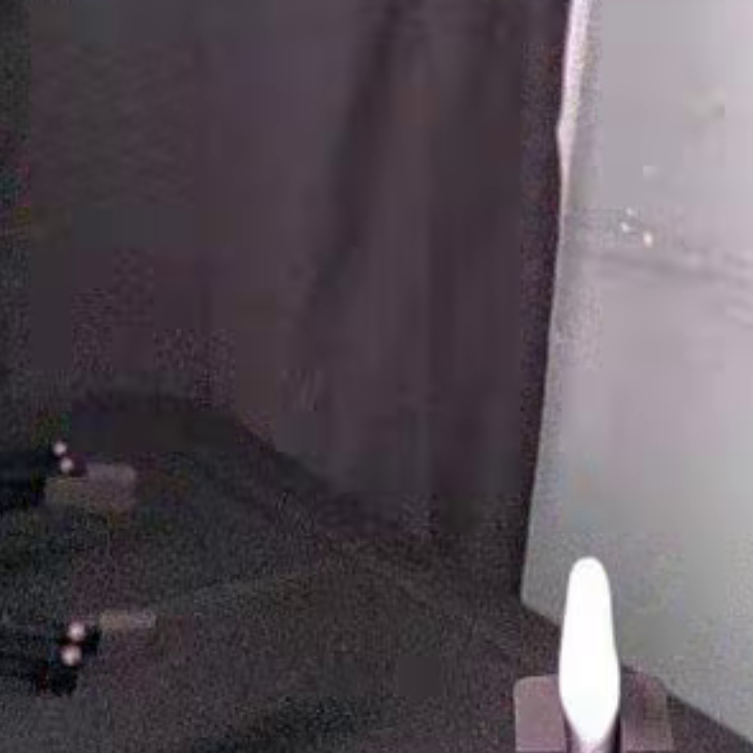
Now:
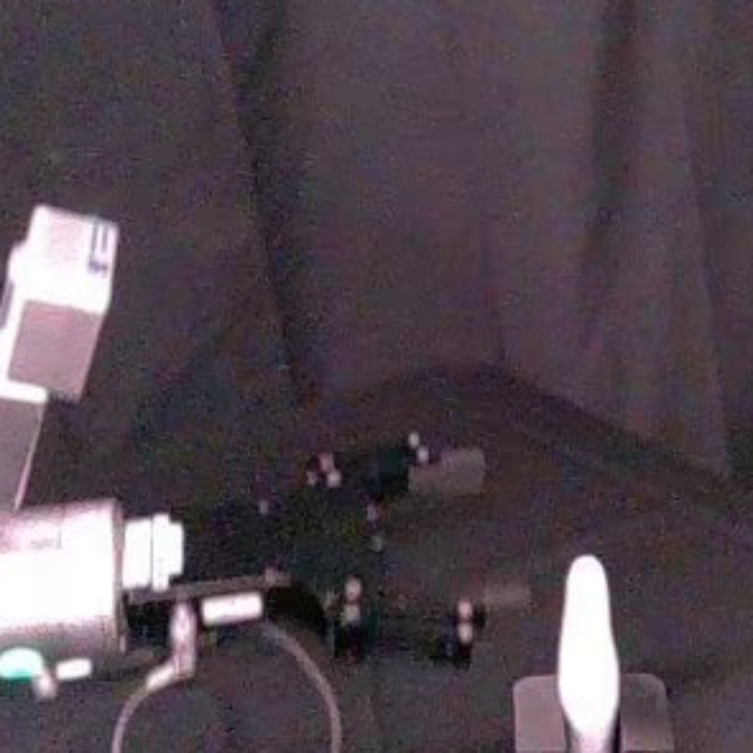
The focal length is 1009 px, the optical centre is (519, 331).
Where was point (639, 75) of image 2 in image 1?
[387, 128]
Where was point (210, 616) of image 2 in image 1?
out of view
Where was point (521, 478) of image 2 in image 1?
[199, 516]
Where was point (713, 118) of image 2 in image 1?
[454, 183]
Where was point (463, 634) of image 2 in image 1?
[69, 658]
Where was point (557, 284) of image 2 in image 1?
[277, 324]
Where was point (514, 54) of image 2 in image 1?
[262, 84]
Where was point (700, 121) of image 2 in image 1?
[442, 183]
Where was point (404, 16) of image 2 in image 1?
[149, 22]
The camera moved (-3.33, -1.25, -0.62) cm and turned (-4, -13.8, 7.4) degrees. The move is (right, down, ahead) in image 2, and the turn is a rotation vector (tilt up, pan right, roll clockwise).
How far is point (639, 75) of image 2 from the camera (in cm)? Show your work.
In image 1: (387, 128)
Lens distortion: small
Without the rotation = (387, 128) rotated by (4, 13.8, -7.4) degrees = (600, 58)
Disparity in x = 600 - 639 = -39 px
Pixels from centre = 600 - 519 = 81 px
Depth = (focal length × move right - pixels from centre × move ahead) / disparity = (1009 × (-3.33) - 81 × (-0.62)) / (-39) = (-3359.97 - (-50.22)) / (-39) = -3309.75 / (-39) = 84.9 cm
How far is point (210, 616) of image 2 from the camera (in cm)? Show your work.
In image 1: out of view, so can't triangulate
Depth by eye ≈ 38.0 cm
